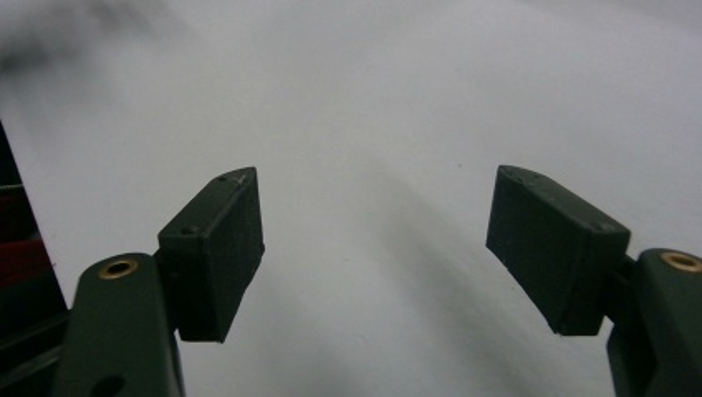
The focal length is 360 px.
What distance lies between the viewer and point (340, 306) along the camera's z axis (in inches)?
5.75

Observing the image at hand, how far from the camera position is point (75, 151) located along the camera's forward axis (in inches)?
9.24

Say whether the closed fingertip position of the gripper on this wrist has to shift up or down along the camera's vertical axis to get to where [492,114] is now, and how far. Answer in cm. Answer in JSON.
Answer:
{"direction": "up", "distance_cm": 4.9}

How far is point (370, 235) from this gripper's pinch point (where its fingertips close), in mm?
46

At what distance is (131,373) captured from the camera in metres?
0.049

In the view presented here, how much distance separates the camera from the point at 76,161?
0.753 ft

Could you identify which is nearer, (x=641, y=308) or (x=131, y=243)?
(x=641, y=308)

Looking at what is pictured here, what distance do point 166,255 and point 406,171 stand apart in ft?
0.389

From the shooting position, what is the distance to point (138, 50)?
0.273 metres

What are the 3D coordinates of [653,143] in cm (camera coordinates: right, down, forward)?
(12.4, -2.3, 14.6)

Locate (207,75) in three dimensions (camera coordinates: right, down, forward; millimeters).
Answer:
(-94, -83, 238)

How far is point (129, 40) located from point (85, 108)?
2.72 inches

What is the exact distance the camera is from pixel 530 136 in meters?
0.161

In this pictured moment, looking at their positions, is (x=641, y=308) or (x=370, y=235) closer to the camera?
(x=641, y=308)

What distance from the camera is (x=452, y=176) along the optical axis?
0.161m

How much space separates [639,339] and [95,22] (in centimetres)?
41.0

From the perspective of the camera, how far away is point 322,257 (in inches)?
6.23

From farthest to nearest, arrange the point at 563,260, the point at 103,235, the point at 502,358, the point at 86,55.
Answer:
the point at 86,55
the point at 103,235
the point at 502,358
the point at 563,260

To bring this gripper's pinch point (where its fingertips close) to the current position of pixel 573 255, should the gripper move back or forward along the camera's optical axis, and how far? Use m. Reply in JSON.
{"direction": "back", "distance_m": 0.038}

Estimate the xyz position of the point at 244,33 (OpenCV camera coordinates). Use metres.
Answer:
(-0.074, -0.116, 0.250)

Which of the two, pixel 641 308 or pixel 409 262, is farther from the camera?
pixel 409 262

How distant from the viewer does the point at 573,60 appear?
175 mm

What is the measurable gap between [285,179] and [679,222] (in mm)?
163

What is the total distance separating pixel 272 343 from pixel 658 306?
0.127 m

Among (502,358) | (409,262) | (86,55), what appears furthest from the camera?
(86,55)

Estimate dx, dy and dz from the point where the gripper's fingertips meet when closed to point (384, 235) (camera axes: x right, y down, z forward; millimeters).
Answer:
(6, 7, 44)

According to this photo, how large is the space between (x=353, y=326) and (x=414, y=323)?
0.94 inches
